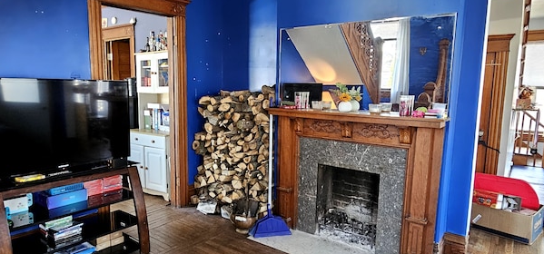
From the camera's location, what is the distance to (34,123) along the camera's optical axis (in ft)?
7.27

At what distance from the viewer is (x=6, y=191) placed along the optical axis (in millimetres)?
2042

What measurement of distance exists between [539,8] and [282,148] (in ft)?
15.9

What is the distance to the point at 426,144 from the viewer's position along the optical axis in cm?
249

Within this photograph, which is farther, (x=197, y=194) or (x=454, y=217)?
(x=197, y=194)

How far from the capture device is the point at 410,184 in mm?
2608

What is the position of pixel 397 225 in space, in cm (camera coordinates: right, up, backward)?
(98, -77, -270)

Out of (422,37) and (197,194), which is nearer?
(422,37)

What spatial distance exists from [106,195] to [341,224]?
79.4 inches

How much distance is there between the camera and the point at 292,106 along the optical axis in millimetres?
3202

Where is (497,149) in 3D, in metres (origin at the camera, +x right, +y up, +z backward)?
(2.68, -0.27, -4.14)

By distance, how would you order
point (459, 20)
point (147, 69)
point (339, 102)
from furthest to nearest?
point (147, 69)
point (339, 102)
point (459, 20)

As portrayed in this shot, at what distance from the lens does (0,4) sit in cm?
234

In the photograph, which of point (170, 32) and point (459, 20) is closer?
point (459, 20)

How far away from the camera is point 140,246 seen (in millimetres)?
2750

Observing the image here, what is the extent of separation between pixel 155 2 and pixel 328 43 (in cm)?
168

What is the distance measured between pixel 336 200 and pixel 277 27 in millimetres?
1732

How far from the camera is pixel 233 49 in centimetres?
387

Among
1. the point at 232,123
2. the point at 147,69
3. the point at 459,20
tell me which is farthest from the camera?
the point at 147,69

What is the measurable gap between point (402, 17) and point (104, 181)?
2616 mm

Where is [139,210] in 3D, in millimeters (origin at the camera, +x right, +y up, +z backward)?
(-1040, -658, -2681)

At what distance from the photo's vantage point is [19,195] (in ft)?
6.87

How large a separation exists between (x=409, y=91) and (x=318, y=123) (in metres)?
0.78
